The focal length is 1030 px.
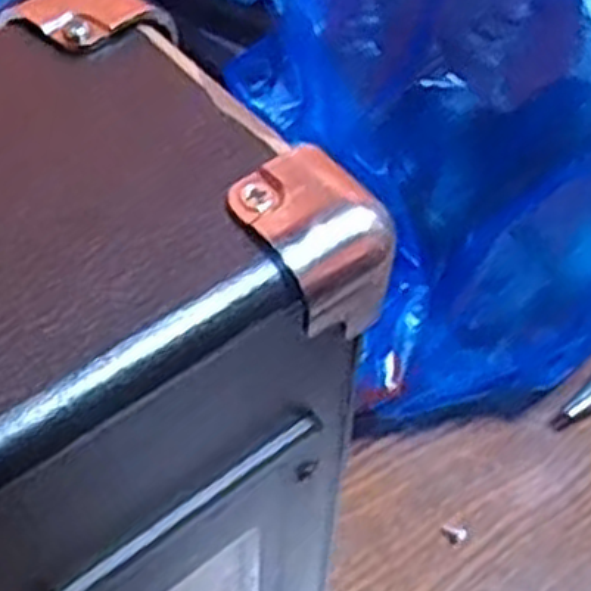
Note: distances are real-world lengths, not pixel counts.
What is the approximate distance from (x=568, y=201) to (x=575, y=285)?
3.5cm

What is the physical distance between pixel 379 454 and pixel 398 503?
0.021m

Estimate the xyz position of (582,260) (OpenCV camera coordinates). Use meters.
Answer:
(0.102, -0.012, 0.358)

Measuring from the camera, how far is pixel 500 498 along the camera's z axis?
1.271 feet

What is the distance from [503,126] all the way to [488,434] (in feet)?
0.413

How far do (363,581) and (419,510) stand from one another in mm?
34

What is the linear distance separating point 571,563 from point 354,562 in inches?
3.08

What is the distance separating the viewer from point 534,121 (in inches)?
13.46

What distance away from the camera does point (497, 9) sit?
337 millimetres

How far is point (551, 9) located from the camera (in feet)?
1.078

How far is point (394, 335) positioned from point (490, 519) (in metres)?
0.077

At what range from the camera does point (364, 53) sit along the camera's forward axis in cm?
36.8

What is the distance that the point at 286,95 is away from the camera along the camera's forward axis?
385 millimetres

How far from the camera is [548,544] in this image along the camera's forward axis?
376 mm

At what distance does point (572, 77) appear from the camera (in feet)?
1.082

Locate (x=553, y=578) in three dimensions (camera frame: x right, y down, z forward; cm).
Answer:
(9.2, 10.1, 36.9)

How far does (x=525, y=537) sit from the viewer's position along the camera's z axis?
0.378 m

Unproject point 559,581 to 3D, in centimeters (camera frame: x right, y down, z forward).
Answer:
(9.4, 10.2, 36.8)
